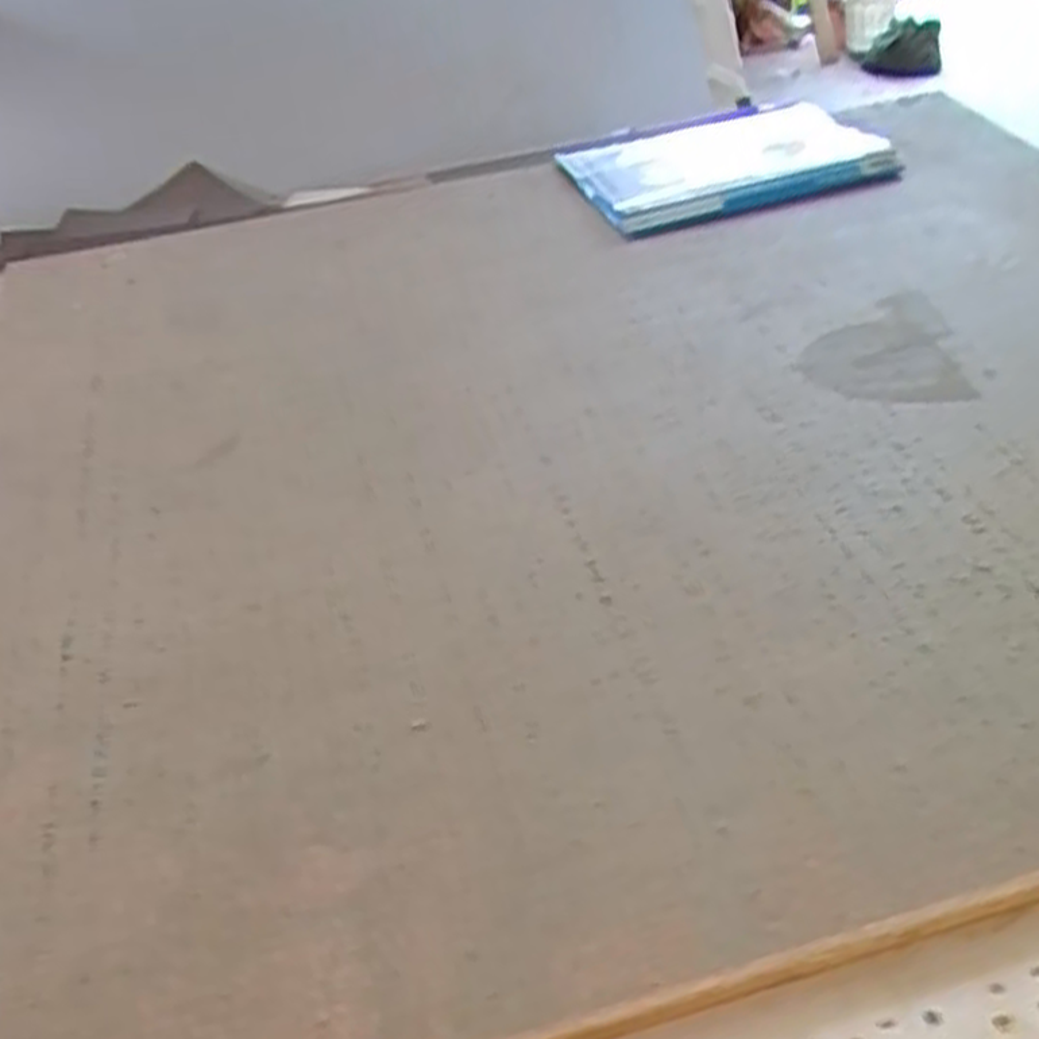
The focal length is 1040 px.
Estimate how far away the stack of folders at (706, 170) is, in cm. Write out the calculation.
Opposite edges: (591, 205), (886, 139)
Actual span ≈ 36.5 cm
Span in the image = √((886 − 591)² + (205 − 139)²) = 302 px
Depth = focal length × actual span ÷ span in the image = 1040 × 36.5 ÷ 302 = 125.7 cm
